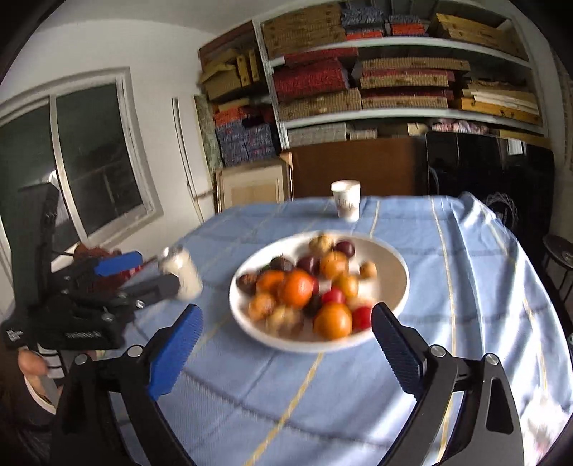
If you faced the camera, which of your ears, right or left, would be nearer to the white bowl at [390, 272]?
Left

After spinning the image half a turn, is the white bowl at [390, 272] on the left-hand side?
Yes

